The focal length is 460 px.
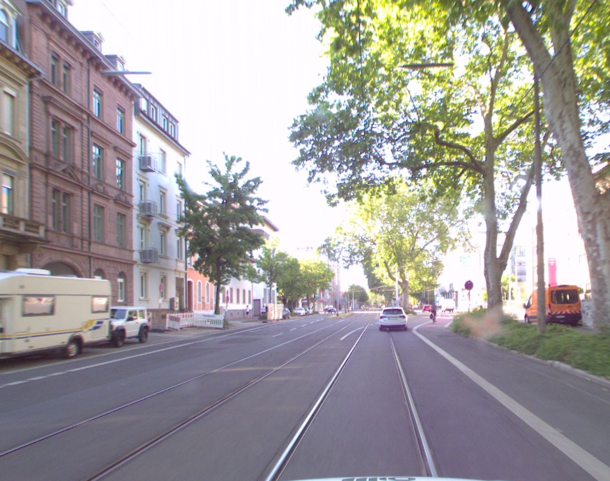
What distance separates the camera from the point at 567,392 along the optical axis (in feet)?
22.9

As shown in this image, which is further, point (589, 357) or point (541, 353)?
point (541, 353)

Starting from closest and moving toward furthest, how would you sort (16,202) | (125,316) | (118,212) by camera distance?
(125,316), (16,202), (118,212)

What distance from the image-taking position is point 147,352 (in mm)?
17806

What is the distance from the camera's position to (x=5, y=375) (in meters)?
12.7

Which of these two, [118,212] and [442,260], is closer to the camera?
[118,212]

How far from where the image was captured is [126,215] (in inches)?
1341

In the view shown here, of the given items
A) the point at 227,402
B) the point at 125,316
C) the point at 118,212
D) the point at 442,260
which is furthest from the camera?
the point at 442,260

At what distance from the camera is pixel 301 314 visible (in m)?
76.3

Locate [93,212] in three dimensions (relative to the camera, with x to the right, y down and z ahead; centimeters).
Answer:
(-1254, -143, 3086)

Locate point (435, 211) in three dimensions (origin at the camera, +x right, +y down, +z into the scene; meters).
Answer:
(19.06, -4.08, 65.15)

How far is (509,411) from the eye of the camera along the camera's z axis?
19.1 feet

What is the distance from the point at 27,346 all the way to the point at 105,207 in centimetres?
1806

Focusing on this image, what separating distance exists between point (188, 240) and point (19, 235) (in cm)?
1683

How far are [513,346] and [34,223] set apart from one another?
21.7 meters

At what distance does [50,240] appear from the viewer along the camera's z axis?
2601 cm

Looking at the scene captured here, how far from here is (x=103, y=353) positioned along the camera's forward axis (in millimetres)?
18813

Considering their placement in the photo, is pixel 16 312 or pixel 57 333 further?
pixel 57 333

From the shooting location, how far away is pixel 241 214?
3712cm

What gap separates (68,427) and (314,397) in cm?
342

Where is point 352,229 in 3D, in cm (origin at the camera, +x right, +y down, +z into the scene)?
(692, -132, 6449)

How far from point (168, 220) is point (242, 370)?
3131cm

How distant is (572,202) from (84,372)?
1308cm
